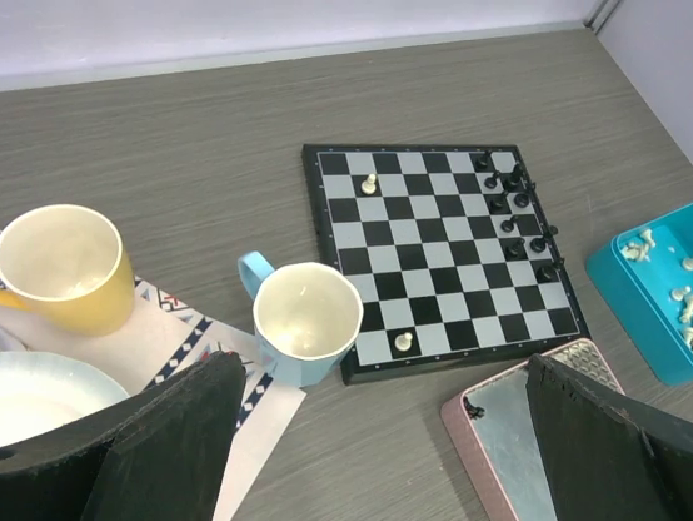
**If the column index for the yellow cup at <61, 263> were accidentally copied from the blue cup at <307, 307>, would it be too large or too small, with columns numbered left to right?**
Too large.

**Before grasping, the arm should get the white plate at <45, 391> into the image centre. Should the camera yaw right or left?**
Left.

**Wedging a spacer between the yellow cup at <61, 263> and the blue cup at <307, 307>, should it be placed just left or right of the blue cup at <307, 307> in the image?**
Left.

